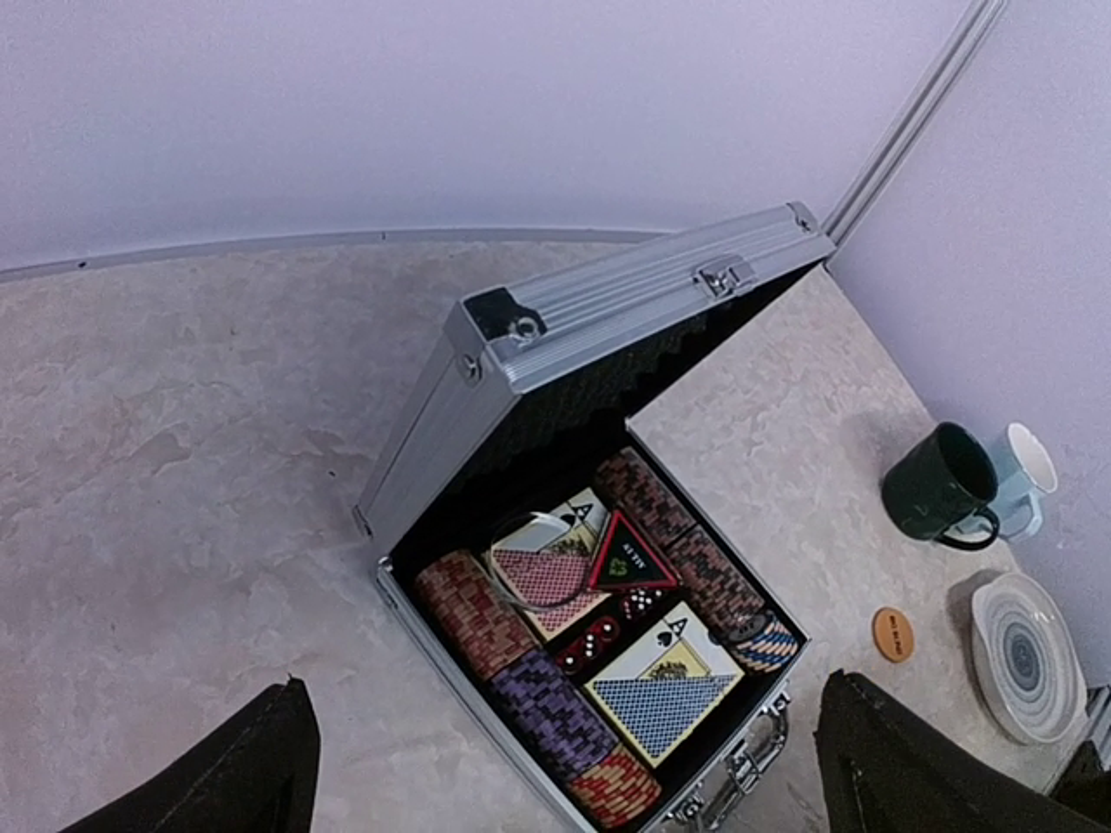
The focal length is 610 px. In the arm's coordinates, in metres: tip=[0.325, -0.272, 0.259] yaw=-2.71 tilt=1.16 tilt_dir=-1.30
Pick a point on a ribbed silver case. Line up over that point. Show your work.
Ribbed silver case: pixel (591, 330)
Where the gripper would land: (406, 794)
Gap right in the image ≈ 0.014 m
Gap up in the image ≈ 0.109 m
Image right, in the arm's axes = (cos(yaw), sin(yaw)) = (cos(-2.71), sin(-2.71)) = (-0.908, -0.418)
Image up, in the arm's axes = (-sin(yaw), cos(yaw)) = (0.418, -0.908)
Move = gap right * image right + gap up * image up = 0.014 * (-0.908, -0.418) + 0.109 * (0.418, -0.908) = (0.033, -0.105) m
Target = tip + move = (0.325, -0.272) + (0.033, -0.105) = (0.358, -0.377) m
Distance to move = sqrt(0.033^2 + (-0.105)^2) = 0.110 m
Lined up already (within 0.02 m)? 0.110 >= 0.02, so no
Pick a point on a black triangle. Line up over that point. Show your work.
Black triangle: pixel (627, 556)
Where the gripper would land: (406, 794)
Gap right in the image ≈ 0.120 m
Gap up in the image ≈ 0.148 m
Image right, in the arm's axes = (cos(yaw), sin(yaw)) = (cos(-2.71), sin(-2.71)) = (-0.908, -0.418)
Image up, in the arm's axes = (-sin(yaw), cos(yaw)) = (0.418, -0.908)
Move = gap right * image right + gap up * image up = 0.120 * (-0.908, -0.418) + 0.148 * (0.418, -0.908) = (-0.047, -0.185) m
Target = tip + move = (0.325, -0.272) + (-0.047, -0.185) = (0.278, -0.457) m
Distance to move = sqrt((-0.047)^2 + (-0.185)^2) = 0.191 m
Lined up already (within 0.02 m)? 0.191 >= 0.02, so no
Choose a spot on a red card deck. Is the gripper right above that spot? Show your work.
Red card deck: pixel (547, 573)
Where the gripper would land: (406, 794)
Gap right in the image ≈ 0.068 m
Gap up in the image ≈ 0.131 m
Image right, in the arm's axes = (cos(yaw), sin(yaw)) = (cos(-2.71), sin(-2.71)) = (-0.908, -0.418)
Image up, in the arm's axes = (-sin(yaw), cos(yaw)) = (0.418, -0.908)
Move = gap right * image right + gap up * image up = 0.068 * (-0.908, -0.418) + 0.131 * (0.418, -0.908) = (-0.007, -0.147) m
Target = tip + move = (0.325, -0.272) + (-0.007, -0.147) = (0.318, -0.419) m
Distance to move = sqrt((-0.007)^2 + (-0.147)^2) = 0.147 m
Lined up (within 0.02 m)? 0.147 >= 0.02, so no
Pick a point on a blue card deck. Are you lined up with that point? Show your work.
Blue card deck: pixel (669, 701)
Where the gripper would land: (406, 794)
Gap right in the image ≈ 0.144 m
Gap up in the image ≈ 0.057 m
Image right, in the arm's axes = (cos(yaw), sin(yaw)) = (cos(-2.71), sin(-2.71)) = (-0.908, -0.418)
Image up, in the arm's axes = (-sin(yaw), cos(yaw)) = (0.418, -0.908)
Move = gap right * image right + gap up * image up = 0.144 * (-0.908, -0.418) + 0.057 * (0.418, -0.908) = (-0.107, -0.112) m
Target = tip + move = (0.325, -0.272) + (-0.107, -0.112) = (0.218, -0.384) m
Distance to move = sqrt((-0.107)^2 + (-0.112)^2) = 0.155 m
Lined up (within 0.02 m)? 0.155 >= 0.02, so no
